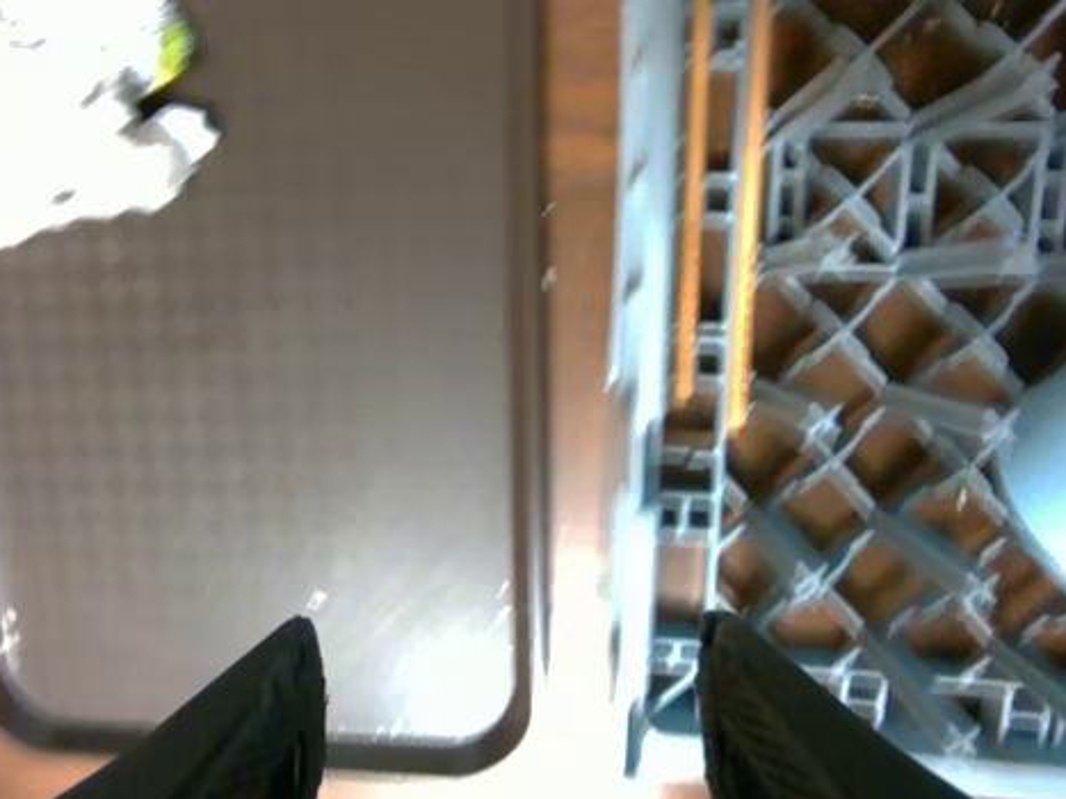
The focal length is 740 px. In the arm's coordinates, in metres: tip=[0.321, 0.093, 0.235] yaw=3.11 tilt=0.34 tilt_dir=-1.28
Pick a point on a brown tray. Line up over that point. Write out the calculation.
Brown tray: pixel (236, 368)
Where the gripper would land: (558, 429)
Error right in the picture: about -0.153 m
Error up in the picture: about 0.026 m
Picture right, in the arm's axes = (cos(yaw), sin(yaw)) = (cos(3.11), sin(3.11)) = (-1.000, 0.032)
Picture up, in the arm's axes = (-sin(yaw), cos(yaw)) = (-0.032, -1.000)
Move = error right * picture right + error up * picture up = -0.153 * (-1.000, 0.032) + 0.026 * (-0.032, -1.000) = (0.152, -0.031) m
New position = tip + move = (0.321, 0.093) + (0.152, -0.031) = (0.473, 0.062) m
Distance to move = sqrt(0.152^2 + (-0.031)^2) = 0.155 m
Lined up before moving (within 0.02 m)? 0.155 >= 0.02, so no
